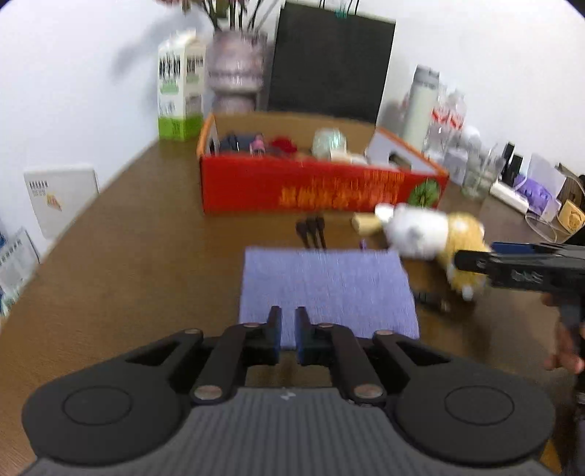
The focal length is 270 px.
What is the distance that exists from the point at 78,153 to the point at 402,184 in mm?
943

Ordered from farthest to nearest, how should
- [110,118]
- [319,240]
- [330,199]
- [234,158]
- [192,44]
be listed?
[110,118], [192,44], [330,199], [319,240], [234,158]

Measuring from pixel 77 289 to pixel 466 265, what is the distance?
1.104ft

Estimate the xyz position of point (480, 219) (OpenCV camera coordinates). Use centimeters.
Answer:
(34.0, -4.5, 39.9)

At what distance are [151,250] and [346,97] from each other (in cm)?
51.4

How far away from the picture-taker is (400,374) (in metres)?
0.067

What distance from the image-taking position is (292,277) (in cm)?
22.3

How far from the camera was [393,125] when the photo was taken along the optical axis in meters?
0.674

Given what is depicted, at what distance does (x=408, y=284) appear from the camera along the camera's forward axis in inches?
8.90

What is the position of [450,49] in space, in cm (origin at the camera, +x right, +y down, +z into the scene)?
(44.7, -54.6, 51.3)

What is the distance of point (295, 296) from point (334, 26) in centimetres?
56.1

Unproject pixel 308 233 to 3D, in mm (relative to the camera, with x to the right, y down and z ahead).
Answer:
(19, -12, 285)

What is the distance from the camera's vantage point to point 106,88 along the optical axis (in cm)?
55.7

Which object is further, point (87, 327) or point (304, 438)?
point (87, 327)

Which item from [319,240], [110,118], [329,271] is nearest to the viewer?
[329,271]

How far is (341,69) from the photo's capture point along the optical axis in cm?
49.5

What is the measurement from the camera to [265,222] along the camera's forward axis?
294 millimetres

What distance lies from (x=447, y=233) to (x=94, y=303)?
0.332 m

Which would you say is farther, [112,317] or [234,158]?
[234,158]

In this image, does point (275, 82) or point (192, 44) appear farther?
point (275, 82)

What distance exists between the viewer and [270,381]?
0.159 m

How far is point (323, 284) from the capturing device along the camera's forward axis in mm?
219

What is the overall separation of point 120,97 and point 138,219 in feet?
1.929
